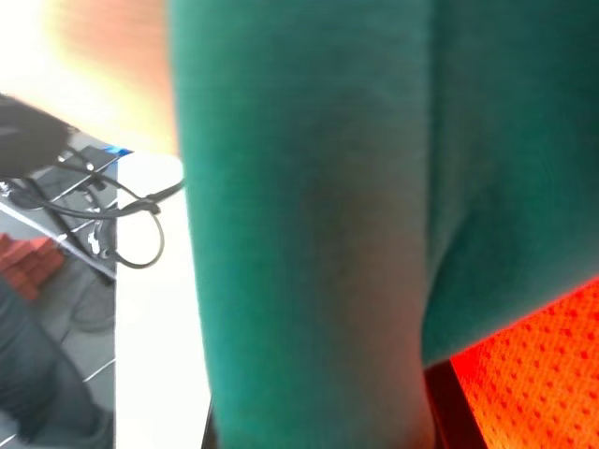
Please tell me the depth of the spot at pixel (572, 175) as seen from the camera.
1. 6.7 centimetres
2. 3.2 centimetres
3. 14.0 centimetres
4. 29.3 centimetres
1
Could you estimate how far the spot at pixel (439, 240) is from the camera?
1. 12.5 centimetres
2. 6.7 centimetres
2
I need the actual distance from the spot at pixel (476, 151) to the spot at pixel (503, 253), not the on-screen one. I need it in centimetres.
2.1 centimetres.
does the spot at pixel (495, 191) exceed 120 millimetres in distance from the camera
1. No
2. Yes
1
